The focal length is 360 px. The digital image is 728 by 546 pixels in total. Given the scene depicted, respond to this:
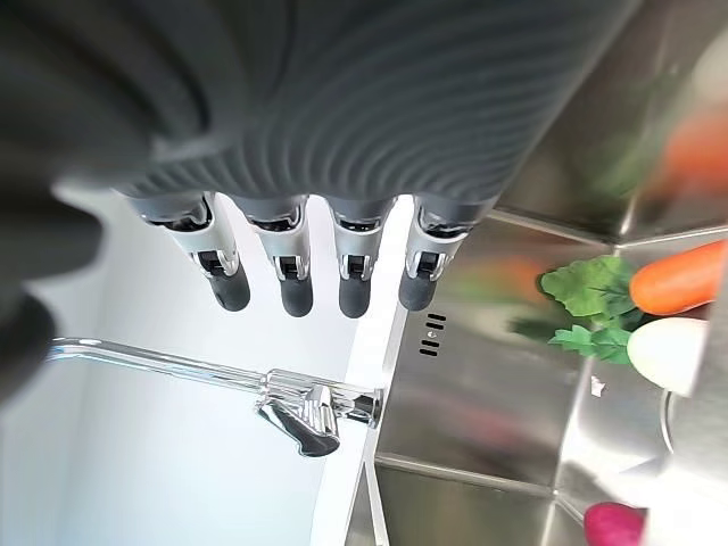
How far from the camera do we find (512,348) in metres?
0.426

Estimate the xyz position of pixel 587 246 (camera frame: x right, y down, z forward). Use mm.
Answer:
(287, -54, 429)

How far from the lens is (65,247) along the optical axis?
6.4 cm

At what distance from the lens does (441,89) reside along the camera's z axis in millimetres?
57

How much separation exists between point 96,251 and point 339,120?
2.23 inches

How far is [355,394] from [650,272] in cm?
31.9

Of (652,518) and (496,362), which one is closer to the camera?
(652,518)

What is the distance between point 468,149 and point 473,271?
1.221 feet

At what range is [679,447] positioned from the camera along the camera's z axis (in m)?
0.078

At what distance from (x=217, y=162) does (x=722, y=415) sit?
0.112 m

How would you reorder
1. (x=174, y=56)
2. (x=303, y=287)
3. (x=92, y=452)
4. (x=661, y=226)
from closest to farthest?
(x=174, y=56), (x=303, y=287), (x=661, y=226), (x=92, y=452)

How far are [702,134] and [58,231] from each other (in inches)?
13.36

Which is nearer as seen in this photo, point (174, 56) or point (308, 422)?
point (174, 56)

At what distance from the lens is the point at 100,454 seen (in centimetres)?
123.8

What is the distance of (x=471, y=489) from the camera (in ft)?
1.395

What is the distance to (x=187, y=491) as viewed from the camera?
4.116 feet

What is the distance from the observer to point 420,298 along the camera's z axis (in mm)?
154

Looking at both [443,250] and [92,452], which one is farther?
[92,452]

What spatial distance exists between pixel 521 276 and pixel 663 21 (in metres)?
0.279

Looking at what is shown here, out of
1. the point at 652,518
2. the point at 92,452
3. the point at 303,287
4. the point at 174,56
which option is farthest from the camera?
the point at 92,452

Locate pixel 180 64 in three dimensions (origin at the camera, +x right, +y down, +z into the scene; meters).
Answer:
(-0.024, -0.032, 0.051)

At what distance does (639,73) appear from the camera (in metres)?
0.206

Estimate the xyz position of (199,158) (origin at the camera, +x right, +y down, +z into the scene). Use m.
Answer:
(-0.027, -0.025, 0.067)
